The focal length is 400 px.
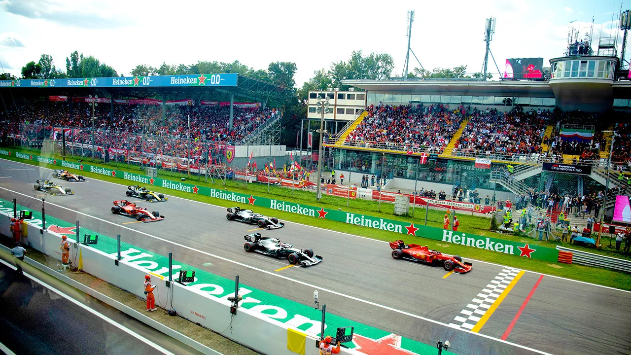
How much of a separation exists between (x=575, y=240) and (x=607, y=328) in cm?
1077

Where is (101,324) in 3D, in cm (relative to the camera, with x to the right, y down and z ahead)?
(-610, 419, 1127)

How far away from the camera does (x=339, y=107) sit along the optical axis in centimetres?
6103

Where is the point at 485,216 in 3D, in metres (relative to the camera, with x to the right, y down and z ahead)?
(11.78, 2.68, 27.45)

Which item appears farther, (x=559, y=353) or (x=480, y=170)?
(x=480, y=170)

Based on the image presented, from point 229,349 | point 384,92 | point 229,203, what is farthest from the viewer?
point 384,92

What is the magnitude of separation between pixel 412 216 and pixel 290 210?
856cm

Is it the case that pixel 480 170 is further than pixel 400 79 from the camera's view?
No

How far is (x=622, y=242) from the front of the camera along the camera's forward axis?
876 inches

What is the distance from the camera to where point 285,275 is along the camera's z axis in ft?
52.3

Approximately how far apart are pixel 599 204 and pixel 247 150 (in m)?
30.8

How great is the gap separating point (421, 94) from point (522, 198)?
1959cm

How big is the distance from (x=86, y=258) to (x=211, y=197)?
17179 millimetres

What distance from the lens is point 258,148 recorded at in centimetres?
4650

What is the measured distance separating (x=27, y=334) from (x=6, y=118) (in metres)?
47.1

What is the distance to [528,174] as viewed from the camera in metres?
31.6

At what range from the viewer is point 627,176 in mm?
27281

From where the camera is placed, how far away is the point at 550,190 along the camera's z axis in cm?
3033

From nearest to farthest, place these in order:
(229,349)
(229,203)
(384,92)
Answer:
1. (229,349)
2. (229,203)
3. (384,92)

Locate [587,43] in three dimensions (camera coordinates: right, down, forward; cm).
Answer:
(2182, -1078, 3177)

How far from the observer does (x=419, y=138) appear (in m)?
39.8

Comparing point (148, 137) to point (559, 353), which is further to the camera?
point (148, 137)

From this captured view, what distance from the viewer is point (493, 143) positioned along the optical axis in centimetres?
3597
